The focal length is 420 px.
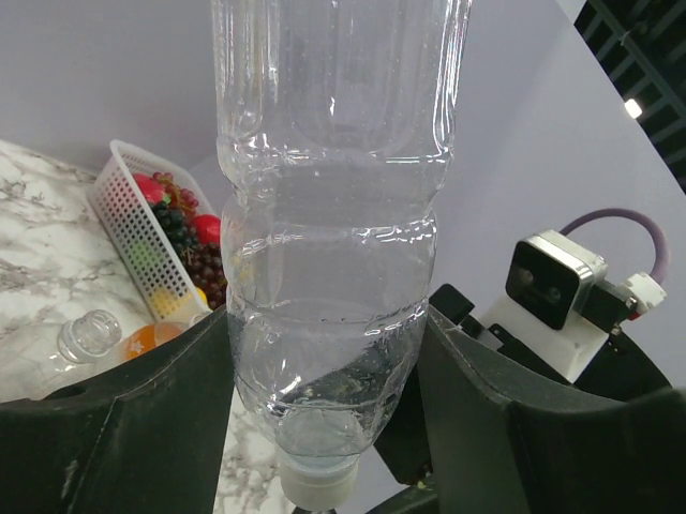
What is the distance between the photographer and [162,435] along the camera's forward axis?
0.083 m

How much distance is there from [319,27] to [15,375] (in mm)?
284

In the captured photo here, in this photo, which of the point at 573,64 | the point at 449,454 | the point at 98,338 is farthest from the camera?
the point at 573,64

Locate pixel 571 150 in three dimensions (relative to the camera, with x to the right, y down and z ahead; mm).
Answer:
(407, -201, 749)

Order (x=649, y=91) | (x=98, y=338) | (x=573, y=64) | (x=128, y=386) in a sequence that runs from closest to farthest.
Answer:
(x=128, y=386), (x=98, y=338), (x=573, y=64), (x=649, y=91)

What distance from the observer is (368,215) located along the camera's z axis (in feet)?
0.328

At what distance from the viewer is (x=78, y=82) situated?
59.4cm

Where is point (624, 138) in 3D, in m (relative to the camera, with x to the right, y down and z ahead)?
(0.493, -0.219, 0.735)

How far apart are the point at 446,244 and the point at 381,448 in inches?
23.39

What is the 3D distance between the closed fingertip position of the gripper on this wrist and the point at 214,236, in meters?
0.734

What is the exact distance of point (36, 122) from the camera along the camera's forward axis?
0.617 meters

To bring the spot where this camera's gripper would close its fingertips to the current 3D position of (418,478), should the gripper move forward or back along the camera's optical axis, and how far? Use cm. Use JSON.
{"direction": "forward", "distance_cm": 6.8}

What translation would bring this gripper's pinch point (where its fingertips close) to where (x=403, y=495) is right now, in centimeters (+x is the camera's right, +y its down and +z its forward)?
(2.9, 7.1, 1.1)

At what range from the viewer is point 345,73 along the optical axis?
3.50 inches

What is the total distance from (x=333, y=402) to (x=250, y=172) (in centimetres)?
6.6

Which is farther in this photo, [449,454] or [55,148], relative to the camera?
[55,148]

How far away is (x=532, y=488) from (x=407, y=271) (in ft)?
0.189

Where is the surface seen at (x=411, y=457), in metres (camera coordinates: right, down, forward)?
(0.035, 0.104, 0.222)

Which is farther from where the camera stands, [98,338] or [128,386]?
[98,338]

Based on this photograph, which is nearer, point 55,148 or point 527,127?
point 55,148

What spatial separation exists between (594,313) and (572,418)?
0.643ft

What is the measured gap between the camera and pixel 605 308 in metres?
0.208

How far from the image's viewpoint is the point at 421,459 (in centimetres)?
21.9

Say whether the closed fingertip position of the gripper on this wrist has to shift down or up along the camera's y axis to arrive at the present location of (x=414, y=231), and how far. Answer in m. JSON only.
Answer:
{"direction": "up", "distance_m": 0.026}

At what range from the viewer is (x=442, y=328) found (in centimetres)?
11.8

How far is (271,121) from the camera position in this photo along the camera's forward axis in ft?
0.305

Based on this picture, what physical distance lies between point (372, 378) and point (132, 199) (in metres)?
0.663
